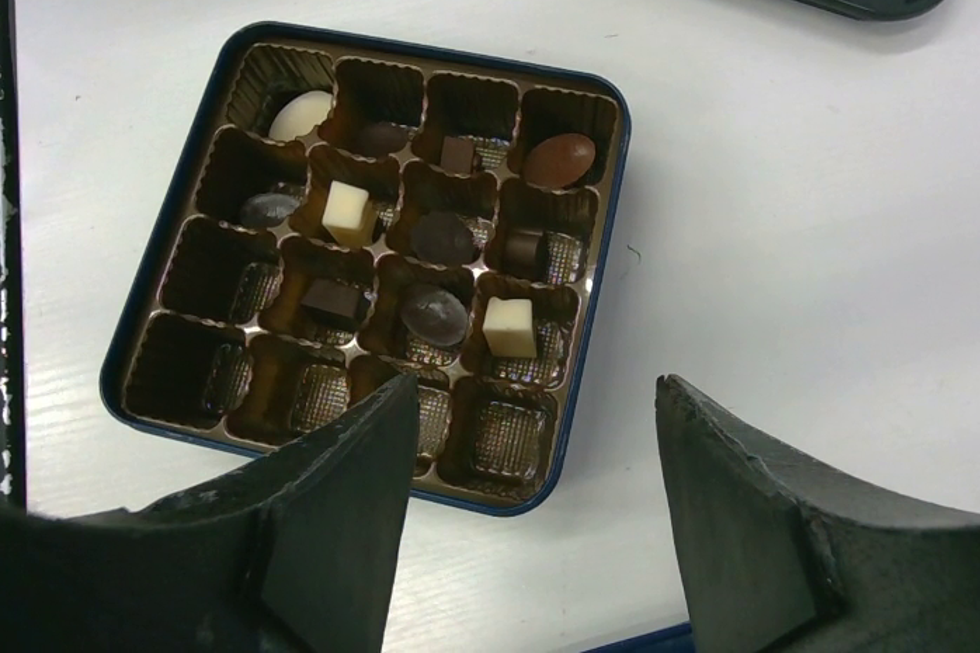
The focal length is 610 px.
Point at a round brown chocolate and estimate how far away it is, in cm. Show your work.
Location: (434, 316)
Opposite edges: (421, 339), (446, 290)
Size in the image = √((446 - 421)² + (339 - 290)²) = 55 px
True size ≈ 2.4 cm
Depth = focal length × true size / size in the image = 610 × 2.4 / 55 = 26.6 cm
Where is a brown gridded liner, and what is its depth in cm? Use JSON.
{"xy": [211, 358], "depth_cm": 28.5}
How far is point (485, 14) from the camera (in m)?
0.33
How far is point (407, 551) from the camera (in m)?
0.27
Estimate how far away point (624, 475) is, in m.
0.27
